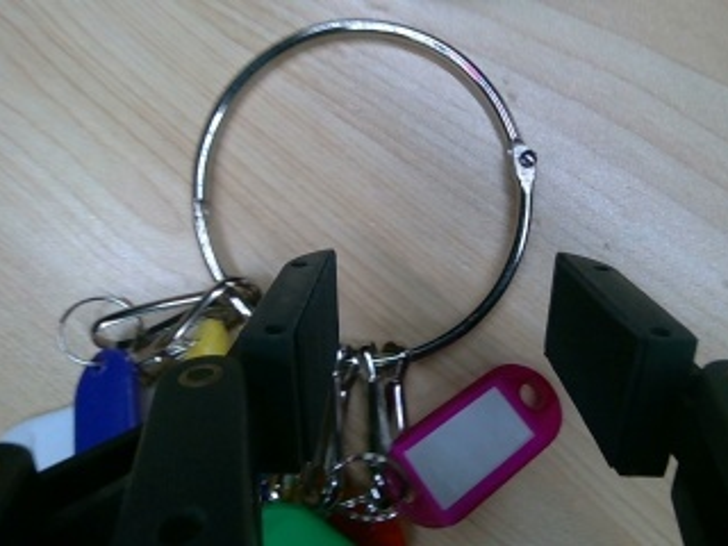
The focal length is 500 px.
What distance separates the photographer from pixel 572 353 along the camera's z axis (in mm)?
88

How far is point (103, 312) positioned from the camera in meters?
0.132

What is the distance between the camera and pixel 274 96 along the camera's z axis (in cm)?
13.0

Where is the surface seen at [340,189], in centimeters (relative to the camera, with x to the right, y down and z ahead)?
(-0.6, -2.1, 12.8)

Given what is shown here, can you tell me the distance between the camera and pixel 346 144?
129 millimetres

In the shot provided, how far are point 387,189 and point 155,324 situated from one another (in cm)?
6.8

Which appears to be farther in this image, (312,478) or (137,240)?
(137,240)

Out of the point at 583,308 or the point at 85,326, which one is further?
the point at 85,326

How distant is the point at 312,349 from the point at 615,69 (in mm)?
108

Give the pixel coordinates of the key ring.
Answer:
[360, 183]

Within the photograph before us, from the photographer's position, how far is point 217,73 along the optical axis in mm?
132

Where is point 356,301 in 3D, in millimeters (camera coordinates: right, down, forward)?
(-2, 7, 127)

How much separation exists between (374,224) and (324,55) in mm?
46

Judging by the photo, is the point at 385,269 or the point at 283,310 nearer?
the point at 283,310

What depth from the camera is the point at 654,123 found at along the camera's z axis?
4.85 inches

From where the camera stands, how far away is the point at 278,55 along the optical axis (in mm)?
130

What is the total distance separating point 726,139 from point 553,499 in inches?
4.09

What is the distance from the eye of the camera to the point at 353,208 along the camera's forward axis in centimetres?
12.8
